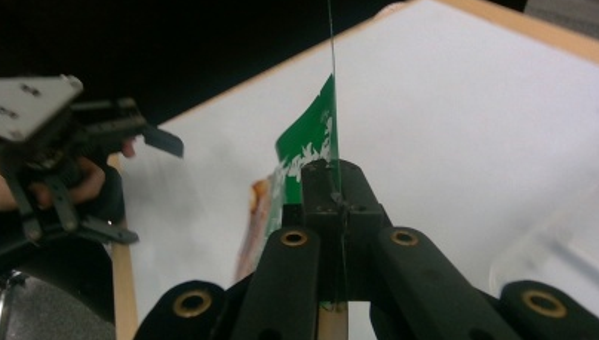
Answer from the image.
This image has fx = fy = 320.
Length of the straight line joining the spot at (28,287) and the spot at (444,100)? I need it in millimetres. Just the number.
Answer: 1654
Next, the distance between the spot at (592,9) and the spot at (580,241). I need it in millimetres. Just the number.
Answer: 1617
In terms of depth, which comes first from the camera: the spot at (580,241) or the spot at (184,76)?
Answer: spot at (580,241)
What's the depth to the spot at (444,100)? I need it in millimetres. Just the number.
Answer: 345
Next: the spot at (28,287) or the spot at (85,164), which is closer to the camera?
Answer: spot at (85,164)
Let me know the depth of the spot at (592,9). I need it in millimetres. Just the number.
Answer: 1299
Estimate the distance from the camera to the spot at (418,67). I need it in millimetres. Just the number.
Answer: 387
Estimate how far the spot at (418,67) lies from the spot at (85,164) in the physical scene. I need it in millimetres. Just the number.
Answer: 378
